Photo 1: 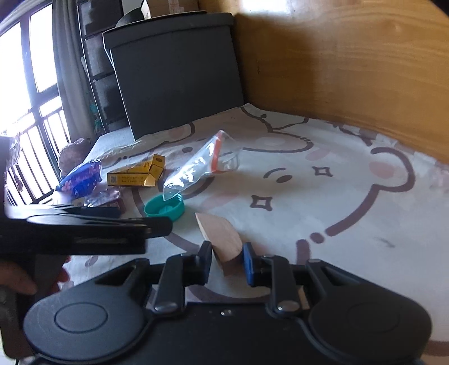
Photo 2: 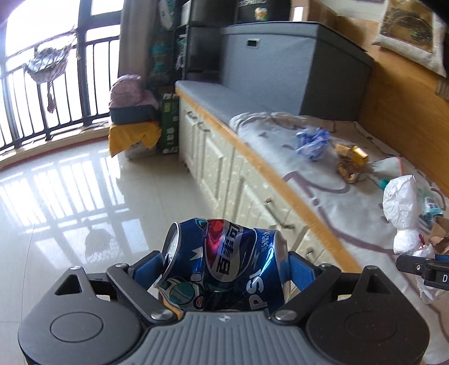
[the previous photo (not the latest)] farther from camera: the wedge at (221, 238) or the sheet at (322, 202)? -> The sheet.
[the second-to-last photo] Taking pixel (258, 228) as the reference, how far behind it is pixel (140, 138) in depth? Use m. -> 0.319 m.
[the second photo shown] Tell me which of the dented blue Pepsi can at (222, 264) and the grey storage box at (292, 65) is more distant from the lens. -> The grey storage box.
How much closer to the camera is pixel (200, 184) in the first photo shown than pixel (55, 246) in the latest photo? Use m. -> 0.463 m.
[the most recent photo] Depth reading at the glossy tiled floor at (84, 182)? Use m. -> 1.131 m.
